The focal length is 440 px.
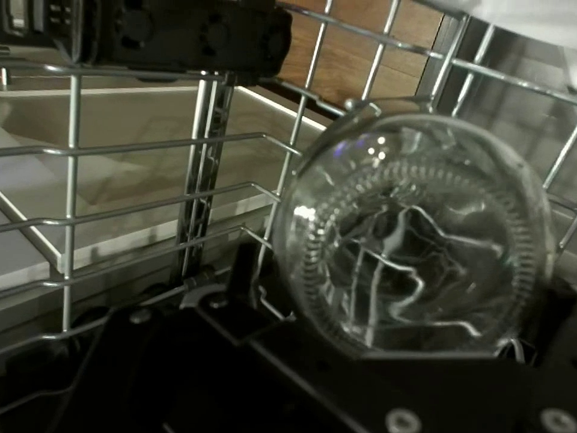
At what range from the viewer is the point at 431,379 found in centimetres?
9.0

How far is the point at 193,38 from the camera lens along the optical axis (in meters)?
0.24

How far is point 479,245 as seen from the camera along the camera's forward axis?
135 mm

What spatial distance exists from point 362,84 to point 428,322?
864 millimetres

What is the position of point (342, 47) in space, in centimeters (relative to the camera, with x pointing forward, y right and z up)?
(95.0, 11.7, 36.4)

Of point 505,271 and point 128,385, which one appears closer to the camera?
point 128,385

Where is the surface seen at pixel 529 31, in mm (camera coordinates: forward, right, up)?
(211, 116, 90)

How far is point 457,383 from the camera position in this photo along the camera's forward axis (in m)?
0.09

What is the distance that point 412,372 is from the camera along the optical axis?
0.09 meters

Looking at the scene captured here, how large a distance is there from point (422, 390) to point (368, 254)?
0.200 feet

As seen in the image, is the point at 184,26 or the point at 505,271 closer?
the point at 505,271

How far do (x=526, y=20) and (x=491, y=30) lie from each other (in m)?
0.02

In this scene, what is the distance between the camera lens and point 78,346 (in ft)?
0.94

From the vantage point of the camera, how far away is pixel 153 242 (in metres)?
0.40

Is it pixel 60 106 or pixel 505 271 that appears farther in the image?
pixel 60 106

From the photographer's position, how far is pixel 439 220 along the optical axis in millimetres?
138

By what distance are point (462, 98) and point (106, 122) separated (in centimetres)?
47.5
